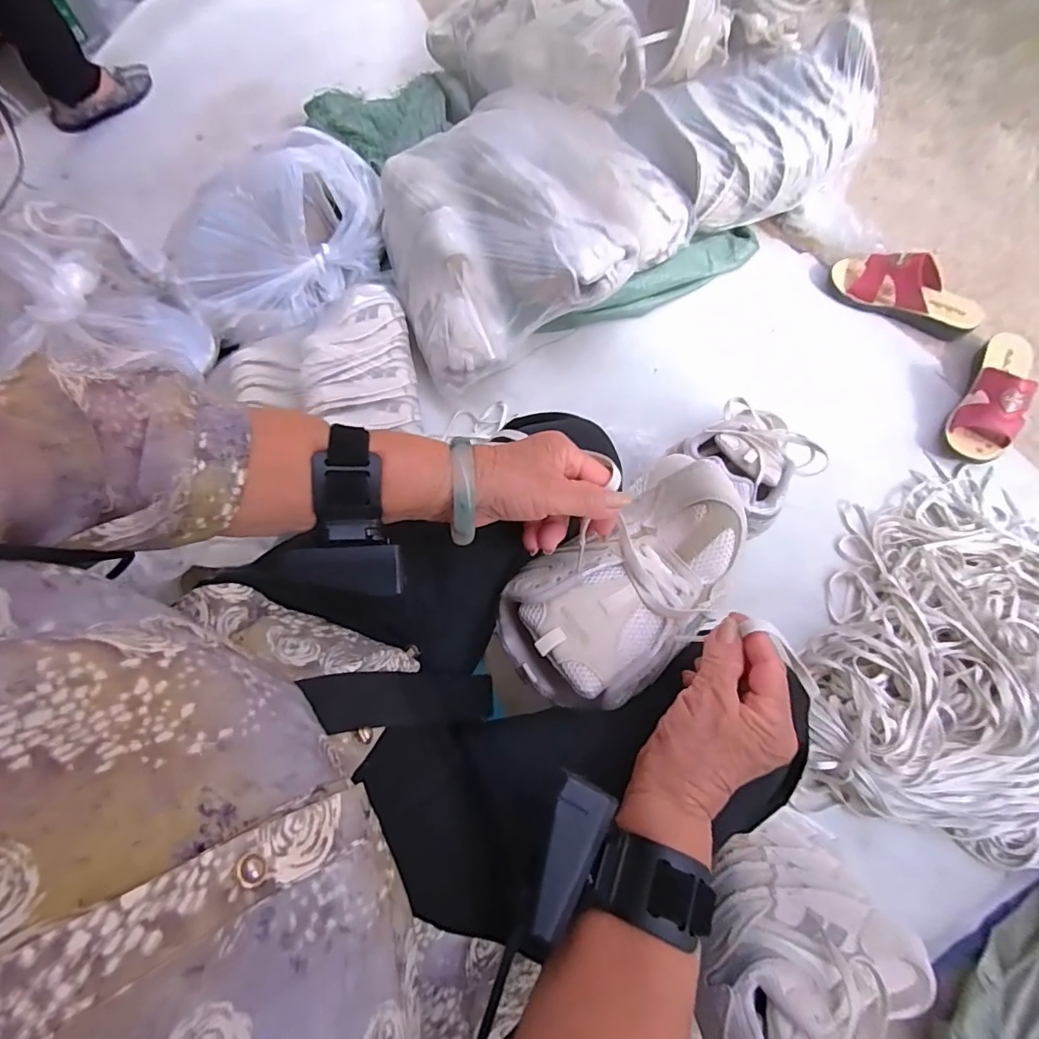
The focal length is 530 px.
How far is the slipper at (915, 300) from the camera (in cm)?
85.1
